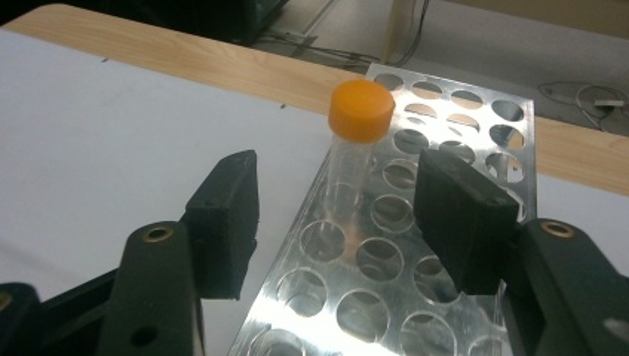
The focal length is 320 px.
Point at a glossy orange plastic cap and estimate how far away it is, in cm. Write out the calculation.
Position in the image: (364, 104)
Edge pixels: (355, 142), (366, 80)
Apparent span = sqrt((366 - 355)^2 + (142 - 80)^2) = 63 px
Physical span ≈ 2.1 cm
Depth = focal length * physical span / apparent span = 320 * 2.1 / 63 = 10.7 cm
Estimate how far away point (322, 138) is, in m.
0.271
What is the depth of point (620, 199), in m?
0.243
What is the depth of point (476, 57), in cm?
163.5
